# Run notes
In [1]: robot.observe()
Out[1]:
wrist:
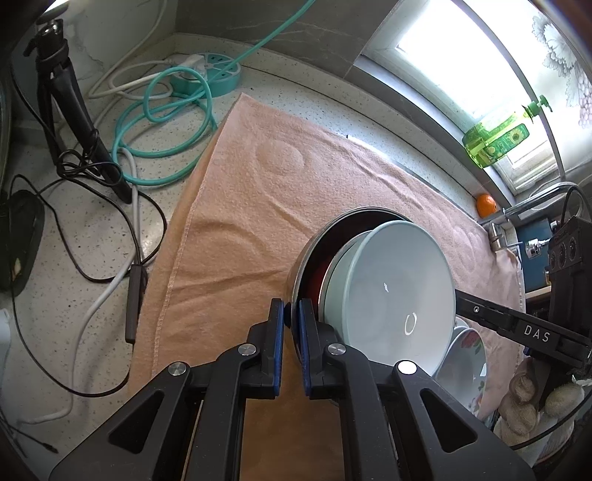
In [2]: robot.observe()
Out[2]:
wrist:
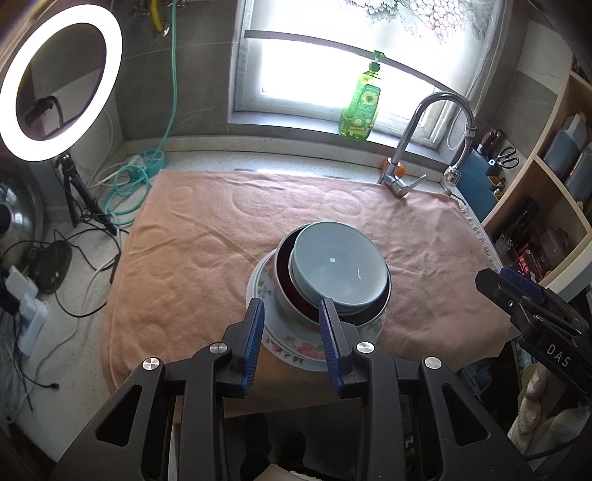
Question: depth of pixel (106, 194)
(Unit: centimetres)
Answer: It's roughly 44.1 cm from the lens.

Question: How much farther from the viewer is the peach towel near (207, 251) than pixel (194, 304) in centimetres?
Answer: Something like 5.6 cm.

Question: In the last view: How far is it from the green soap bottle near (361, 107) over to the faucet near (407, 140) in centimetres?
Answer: I get 16.1 cm.

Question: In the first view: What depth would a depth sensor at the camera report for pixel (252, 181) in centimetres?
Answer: Looks like 21.0 cm.

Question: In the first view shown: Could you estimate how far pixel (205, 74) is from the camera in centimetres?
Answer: 24.6 cm or so.

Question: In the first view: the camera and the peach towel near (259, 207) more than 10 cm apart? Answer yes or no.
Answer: Yes

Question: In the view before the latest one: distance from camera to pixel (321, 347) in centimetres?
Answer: It's roughly 8.1 cm from the lens.

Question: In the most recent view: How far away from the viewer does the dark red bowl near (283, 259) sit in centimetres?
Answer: The camera is 24.8 cm from the dark red bowl near (283, 259).

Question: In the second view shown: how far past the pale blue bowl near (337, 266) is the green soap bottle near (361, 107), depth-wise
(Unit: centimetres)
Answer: 26.1 cm, approximately.

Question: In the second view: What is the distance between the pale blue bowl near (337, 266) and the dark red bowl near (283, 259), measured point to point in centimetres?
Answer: Straight line: 6.1 cm.

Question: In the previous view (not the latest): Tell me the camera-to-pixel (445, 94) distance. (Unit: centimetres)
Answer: Its depth is about 37.4 cm.

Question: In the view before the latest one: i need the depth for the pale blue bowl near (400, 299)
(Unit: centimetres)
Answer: 14.2 cm, roughly.

